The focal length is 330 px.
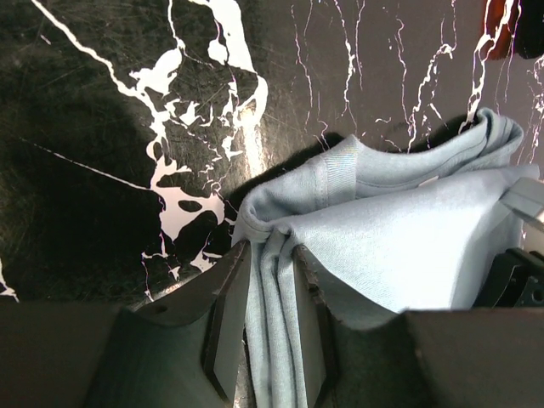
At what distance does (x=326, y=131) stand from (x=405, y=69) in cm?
6.5

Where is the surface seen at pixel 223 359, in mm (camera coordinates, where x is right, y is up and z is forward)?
(-13, -38, 83)

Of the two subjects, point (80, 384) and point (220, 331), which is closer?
point (80, 384)

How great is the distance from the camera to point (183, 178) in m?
0.128

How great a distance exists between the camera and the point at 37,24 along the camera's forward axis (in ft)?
0.299

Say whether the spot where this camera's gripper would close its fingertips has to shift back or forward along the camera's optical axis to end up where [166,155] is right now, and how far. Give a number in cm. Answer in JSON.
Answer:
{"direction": "back", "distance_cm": 2.7}

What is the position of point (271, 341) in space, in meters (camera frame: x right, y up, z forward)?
(-0.001, -0.066, 0.163)

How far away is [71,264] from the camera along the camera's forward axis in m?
0.114

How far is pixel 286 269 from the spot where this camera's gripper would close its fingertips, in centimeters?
1.2

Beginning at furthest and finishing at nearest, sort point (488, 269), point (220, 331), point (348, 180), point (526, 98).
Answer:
point (526, 98)
point (488, 269)
point (348, 180)
point (220, 331)

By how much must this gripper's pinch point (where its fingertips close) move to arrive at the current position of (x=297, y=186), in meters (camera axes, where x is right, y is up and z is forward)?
(0.013, 0.029, 0.005)

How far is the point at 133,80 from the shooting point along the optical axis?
0.357ft

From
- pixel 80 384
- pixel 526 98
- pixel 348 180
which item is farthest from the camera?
pixel 526 98

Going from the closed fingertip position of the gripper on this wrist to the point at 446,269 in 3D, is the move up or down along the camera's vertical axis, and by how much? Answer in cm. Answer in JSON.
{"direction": "down", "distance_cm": 2.3}

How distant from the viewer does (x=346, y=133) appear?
0.171 meters

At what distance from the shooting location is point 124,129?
111mm

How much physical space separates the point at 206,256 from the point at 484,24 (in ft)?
0.760

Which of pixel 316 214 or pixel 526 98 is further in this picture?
pixel 526 98

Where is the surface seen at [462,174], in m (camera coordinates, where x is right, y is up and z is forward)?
(0.124, 0.021, 0.215)

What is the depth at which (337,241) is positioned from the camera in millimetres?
159

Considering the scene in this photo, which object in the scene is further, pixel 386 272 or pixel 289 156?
pixel 386 272

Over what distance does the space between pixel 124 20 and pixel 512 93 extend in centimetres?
29.4

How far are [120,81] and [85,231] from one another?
52mm

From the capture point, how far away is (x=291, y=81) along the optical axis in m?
0.143

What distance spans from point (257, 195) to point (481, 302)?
0.705 ft

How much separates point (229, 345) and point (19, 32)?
0.340 feet

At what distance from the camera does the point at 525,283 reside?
0.229 metres
